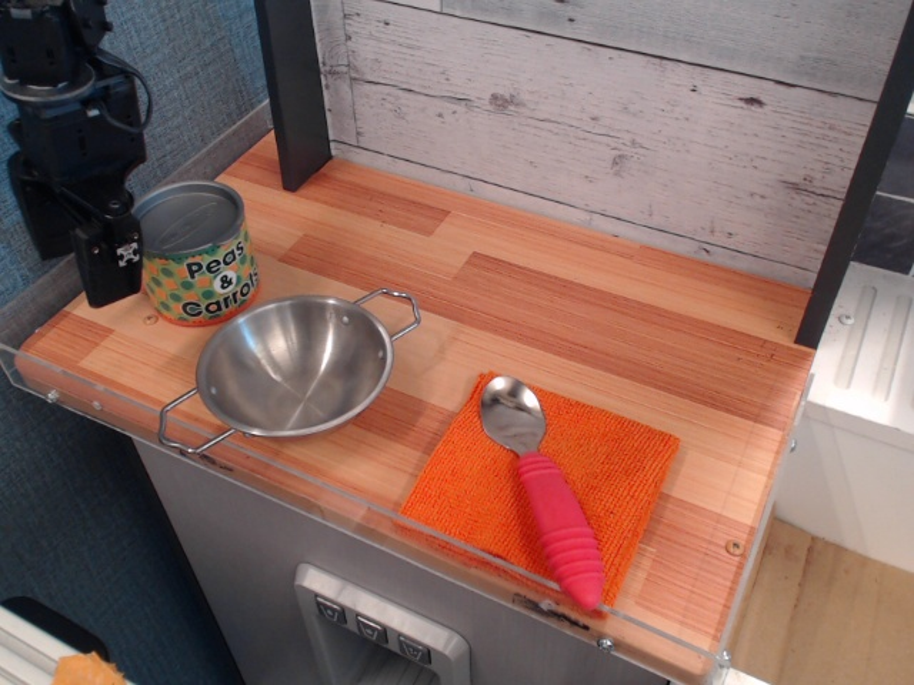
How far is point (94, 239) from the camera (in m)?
0.399
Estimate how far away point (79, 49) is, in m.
0.375
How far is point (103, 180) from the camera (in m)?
0.404
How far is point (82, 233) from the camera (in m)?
0.398
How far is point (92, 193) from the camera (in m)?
0.396
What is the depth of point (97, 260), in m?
0.406
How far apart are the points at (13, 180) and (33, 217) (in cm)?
2.1
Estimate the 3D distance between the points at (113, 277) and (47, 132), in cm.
7.8
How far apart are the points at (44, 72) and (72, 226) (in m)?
0.113
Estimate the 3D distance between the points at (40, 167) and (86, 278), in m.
0.055
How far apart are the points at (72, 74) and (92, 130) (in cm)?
2.8
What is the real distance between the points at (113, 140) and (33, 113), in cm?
3.7
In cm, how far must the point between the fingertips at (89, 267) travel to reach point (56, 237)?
2.6
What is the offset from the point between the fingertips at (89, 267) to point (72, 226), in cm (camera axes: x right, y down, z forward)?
-1.3, -2.3, 0.9
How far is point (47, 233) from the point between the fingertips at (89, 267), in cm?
2.8
